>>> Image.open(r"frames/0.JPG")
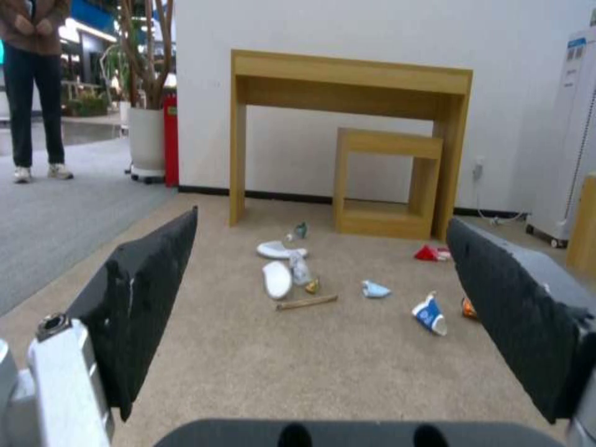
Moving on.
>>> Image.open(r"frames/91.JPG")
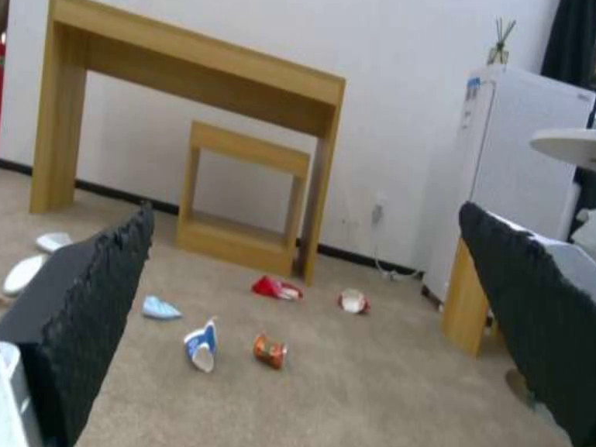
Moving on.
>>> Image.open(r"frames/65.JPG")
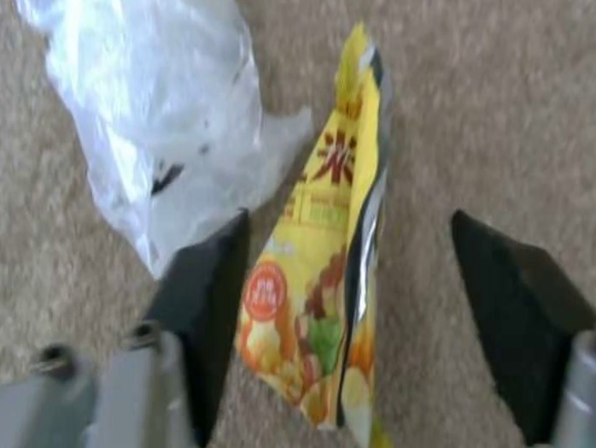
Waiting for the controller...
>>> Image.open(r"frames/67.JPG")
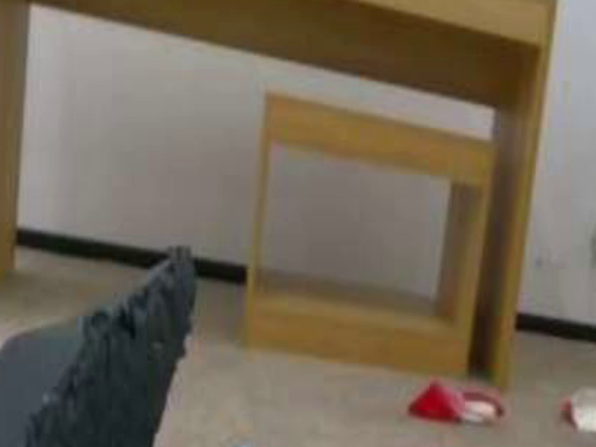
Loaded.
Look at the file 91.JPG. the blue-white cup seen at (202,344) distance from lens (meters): 0.97
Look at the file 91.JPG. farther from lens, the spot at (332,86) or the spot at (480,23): spot at (480,23)
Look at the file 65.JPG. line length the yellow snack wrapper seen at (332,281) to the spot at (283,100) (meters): 0.06
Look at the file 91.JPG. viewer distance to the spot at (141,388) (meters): 0.85
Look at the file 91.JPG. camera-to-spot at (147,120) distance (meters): 2.23
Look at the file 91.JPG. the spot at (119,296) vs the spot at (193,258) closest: spot at (119,296)
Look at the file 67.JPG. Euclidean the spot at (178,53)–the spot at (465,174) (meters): 1.01
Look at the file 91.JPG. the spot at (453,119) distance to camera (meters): 2.49
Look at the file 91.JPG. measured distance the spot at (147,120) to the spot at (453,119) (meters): 1.97
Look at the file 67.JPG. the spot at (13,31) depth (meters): 1.94
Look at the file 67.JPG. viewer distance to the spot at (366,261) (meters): 2.32
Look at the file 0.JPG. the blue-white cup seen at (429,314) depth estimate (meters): 1.06
